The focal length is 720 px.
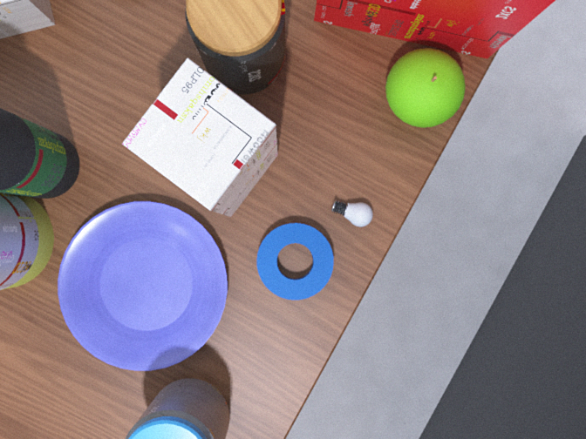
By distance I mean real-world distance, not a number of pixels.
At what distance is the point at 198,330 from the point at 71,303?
113 mm

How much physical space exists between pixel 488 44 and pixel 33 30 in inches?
15.73

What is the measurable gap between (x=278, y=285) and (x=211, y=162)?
194mm

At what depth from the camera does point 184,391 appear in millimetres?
582

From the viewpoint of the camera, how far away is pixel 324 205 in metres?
0.645

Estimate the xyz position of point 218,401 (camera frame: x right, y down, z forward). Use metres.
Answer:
(-0.063, 0.153, 0.605)

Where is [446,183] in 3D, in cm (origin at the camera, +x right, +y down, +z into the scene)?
(29.5, -6.9, 138.8)

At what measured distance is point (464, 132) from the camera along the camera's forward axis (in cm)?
139.0

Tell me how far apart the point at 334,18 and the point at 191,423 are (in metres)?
0.358

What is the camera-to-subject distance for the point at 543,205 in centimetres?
138.9

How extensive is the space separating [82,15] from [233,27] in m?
0.213

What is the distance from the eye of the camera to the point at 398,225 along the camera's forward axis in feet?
2.120

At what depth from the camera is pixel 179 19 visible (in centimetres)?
64.7

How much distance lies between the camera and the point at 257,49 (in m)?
0.512

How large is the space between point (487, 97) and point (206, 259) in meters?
0.927

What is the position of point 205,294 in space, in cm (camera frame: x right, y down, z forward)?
(-7.7, 6.6, 63.1)

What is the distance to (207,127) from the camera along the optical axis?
0.459 meters

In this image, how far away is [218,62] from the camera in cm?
53.0
